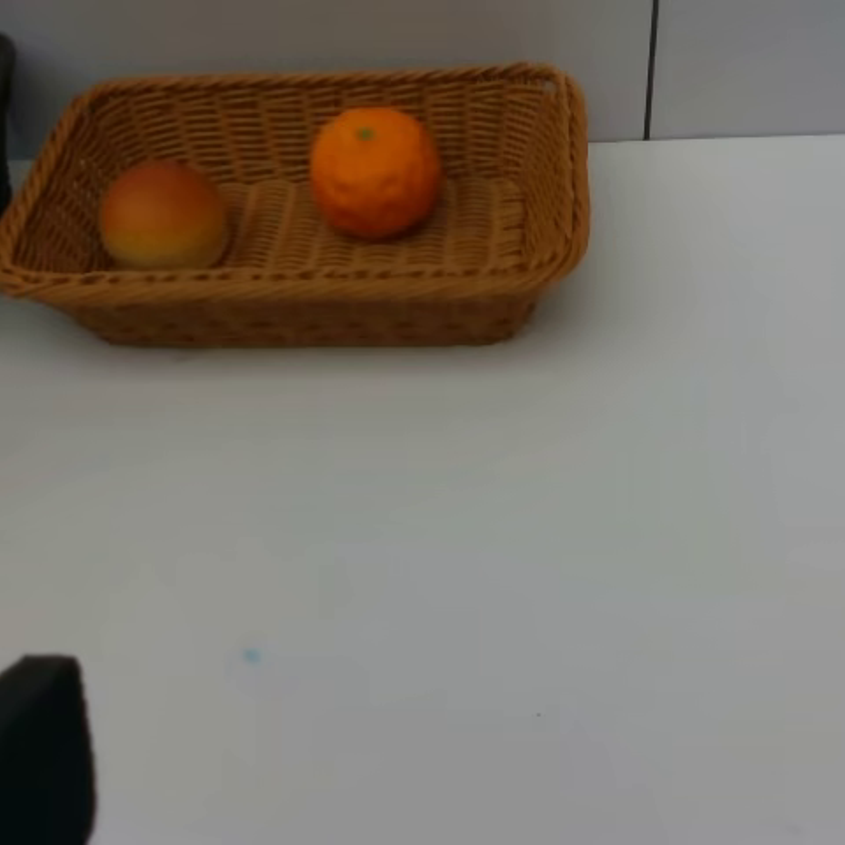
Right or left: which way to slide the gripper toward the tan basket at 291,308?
Left

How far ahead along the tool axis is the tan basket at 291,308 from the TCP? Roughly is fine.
16 inches

